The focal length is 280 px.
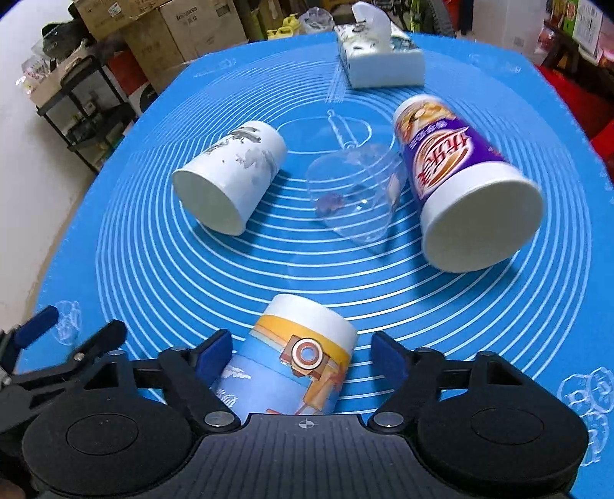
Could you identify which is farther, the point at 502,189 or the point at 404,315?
the point at 404,315

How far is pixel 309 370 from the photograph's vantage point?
4.66 inches

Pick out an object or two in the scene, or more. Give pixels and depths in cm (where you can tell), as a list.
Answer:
- white cup (230,180): 17.9 cm
- purple cup (464,184): 11.8 cm
- tissue box (380,57): 24.4 cm
- clear plastic cup (353,195)
- blue mat (134,268): 23.6 cm

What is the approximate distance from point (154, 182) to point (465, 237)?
12.32 inches

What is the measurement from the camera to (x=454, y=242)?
0.476 feet

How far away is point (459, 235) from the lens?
0.459 ft

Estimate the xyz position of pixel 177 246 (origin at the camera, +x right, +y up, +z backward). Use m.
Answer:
(-0.112, 0.021, -0.235)

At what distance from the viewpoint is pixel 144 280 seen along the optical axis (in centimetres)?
22.7

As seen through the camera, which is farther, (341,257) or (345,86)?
(345,86)

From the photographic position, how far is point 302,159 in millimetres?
248

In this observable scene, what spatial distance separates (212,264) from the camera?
218mm

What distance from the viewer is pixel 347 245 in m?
0.201

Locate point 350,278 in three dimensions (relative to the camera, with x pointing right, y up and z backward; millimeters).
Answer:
(30, -5, -190)

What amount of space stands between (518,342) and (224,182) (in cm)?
21.8

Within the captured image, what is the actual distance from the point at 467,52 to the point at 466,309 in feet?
1.446

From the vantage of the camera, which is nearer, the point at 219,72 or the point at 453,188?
the point at 453,188

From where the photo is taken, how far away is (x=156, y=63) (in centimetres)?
74.2

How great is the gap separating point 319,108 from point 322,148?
0.073m
